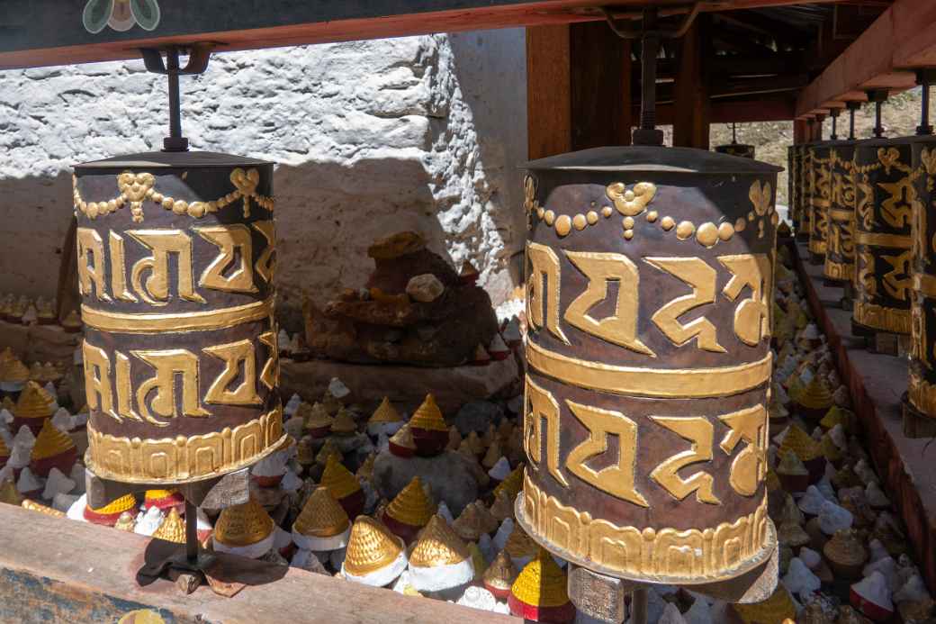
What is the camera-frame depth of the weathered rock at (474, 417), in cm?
373.4
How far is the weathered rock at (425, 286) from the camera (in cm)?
388.1
